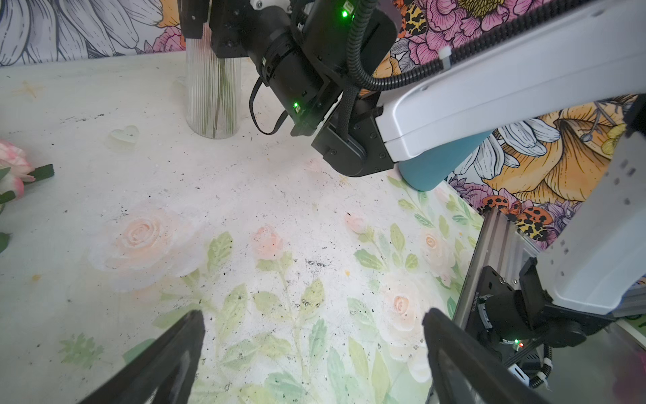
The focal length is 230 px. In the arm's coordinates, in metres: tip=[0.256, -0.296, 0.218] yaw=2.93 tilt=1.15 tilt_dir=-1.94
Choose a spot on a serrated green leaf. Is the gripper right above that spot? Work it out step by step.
Serrated green leaf: pixel (232, 313)
Where the gripper would land: (250, 362)
Offset right in the picture ≈ -0.028 m
Offset up in the picture ≈ 0.043 m
Picture right, in the arm's axes = (cos(yaw), sin(yaw)) = (cos(2.93), sin(2.93)) = (-0.978, 0.210)
Picture up, in the arm's axes = (-sin(yaw), cos(yaw)) = (-0.210, -0.978)
Move = offset right × picture right + offset up × picture up = -0.028 × (-0.978, 0.210) + 0.043 × (-0.210, -0.978) = (0.018, -0.048) m
Target = tip + move = (0.256, -0.296) + (0.018, -0.048) = (0.274, -0.344) m
Length of the move = √(0.018² + (-0.048)²) = 0.051 m
Lined up (within 0.02 m)? 0.051 ≥ 0.02, so no
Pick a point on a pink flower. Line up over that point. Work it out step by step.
Pink flower: pixel (267, 241)
Where the gripper would land: (250, 362)
Offset right in the picture ≈ 0.003 m
Offset up in the picture ≈ 0.134 m
Picture right, in the arm's axes = (cos(yaw), sin(yaw)) = (cos(2.93), sin(2.93)) = (-0.978, 0.210)
Picture up, in the arm's axes = (-sin(yaw), cos(yaw)) = (-0.210, -0.978)
Move = offset right × picture right + offset up × picture up = 0.003 × (-0.978, 0.210) + 0.134 × (-0.210, -0.978) = (-0.031, -0.130) m
Target = tip + move = (0.256, -0.296) + (-0.031, -0.130) = (0.225, -0.426) m
Length of the move = √((-0.031)² + (-0.130)²) = 0.134 m
Lined up before moving (within 0.02 m)? 0.134 ≥ 0.02, so no
